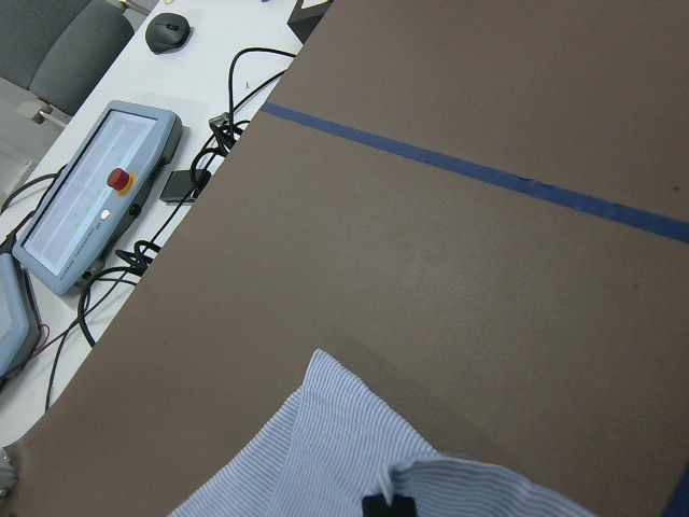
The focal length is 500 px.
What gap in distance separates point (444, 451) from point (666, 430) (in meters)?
0.10

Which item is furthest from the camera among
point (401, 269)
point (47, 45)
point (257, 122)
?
point (47, 45)

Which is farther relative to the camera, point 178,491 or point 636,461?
point 178,491

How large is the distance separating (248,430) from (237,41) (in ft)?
2.13

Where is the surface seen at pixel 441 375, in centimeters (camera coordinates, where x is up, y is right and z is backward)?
(-6.3, 5.1, -26.4)

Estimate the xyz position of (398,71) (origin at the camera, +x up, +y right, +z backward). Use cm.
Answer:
(14.5, 4.1, -38.9)

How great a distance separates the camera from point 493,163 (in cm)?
30.6

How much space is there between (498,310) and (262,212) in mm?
210

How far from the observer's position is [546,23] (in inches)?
13.16

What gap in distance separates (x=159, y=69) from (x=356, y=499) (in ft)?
2.76

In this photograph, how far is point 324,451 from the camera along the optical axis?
0.27 metres

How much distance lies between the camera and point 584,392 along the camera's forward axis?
0.23 metres

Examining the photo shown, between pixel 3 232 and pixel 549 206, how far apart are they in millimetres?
986

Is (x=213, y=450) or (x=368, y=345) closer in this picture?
(x=368, y=345)

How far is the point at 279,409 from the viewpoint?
306 millimetres

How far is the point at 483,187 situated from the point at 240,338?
19.3cm

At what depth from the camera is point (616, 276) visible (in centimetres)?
24.1

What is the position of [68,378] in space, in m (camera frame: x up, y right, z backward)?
(-0.150, -0.343, -0.614)

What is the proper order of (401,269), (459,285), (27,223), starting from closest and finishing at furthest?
(459,285) → (401,269) → (27,223)

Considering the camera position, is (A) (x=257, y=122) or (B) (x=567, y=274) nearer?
(B) (x=567, y=274)

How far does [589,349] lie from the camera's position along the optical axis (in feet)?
0.77

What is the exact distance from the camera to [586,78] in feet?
0.98

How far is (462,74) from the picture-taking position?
0.35 m
